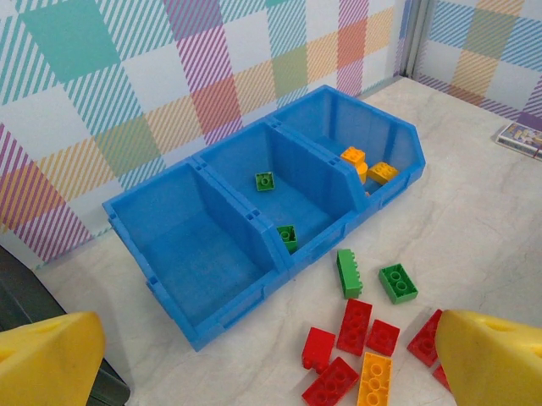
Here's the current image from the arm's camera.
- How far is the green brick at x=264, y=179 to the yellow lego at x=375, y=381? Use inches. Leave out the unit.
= 14.5
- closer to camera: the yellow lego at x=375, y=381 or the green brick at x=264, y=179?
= yellow lego
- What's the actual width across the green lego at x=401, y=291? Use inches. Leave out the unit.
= 1.5
